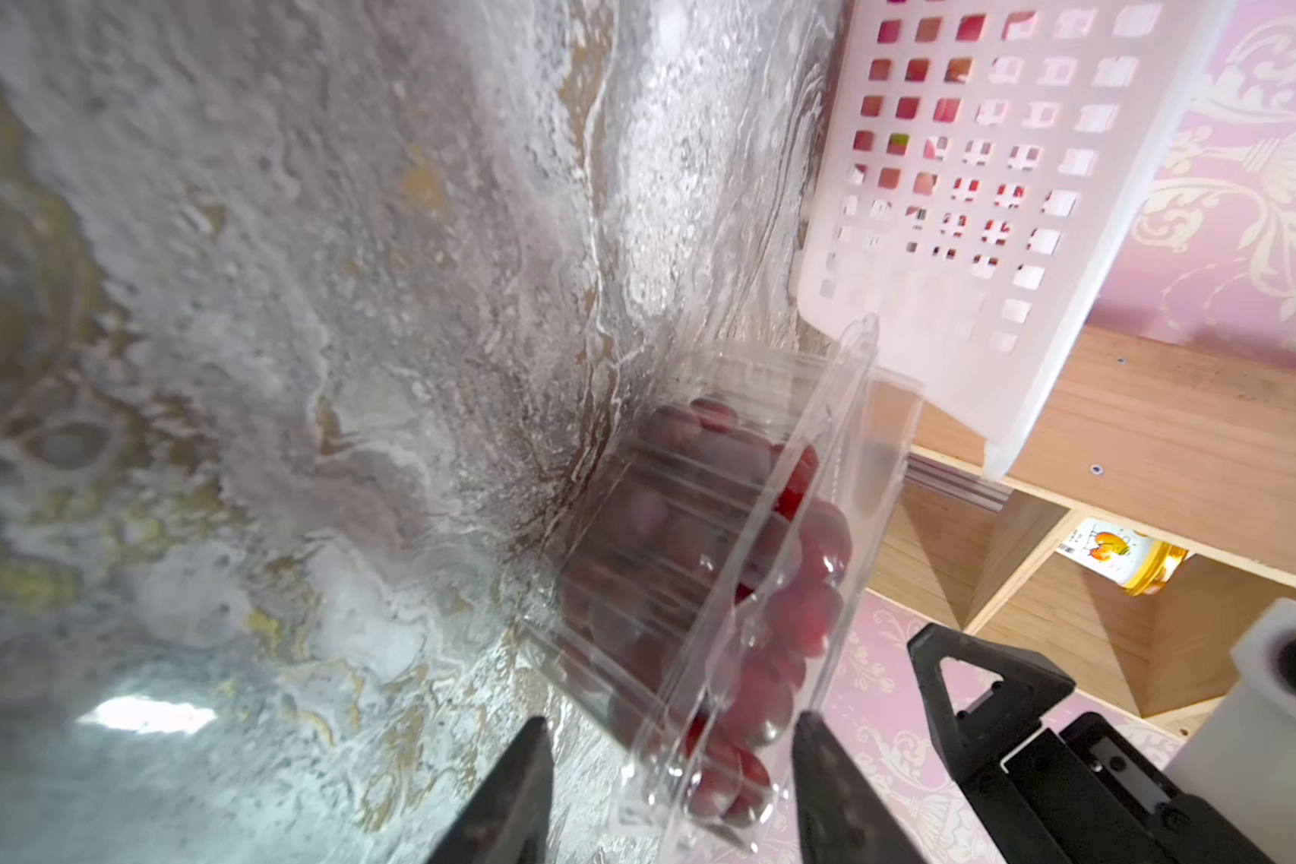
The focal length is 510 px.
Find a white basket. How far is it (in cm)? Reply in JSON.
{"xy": [1006, 115], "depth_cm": 16.0}
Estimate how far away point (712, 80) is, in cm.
13.8
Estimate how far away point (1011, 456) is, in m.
0.180
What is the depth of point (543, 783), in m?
0.087
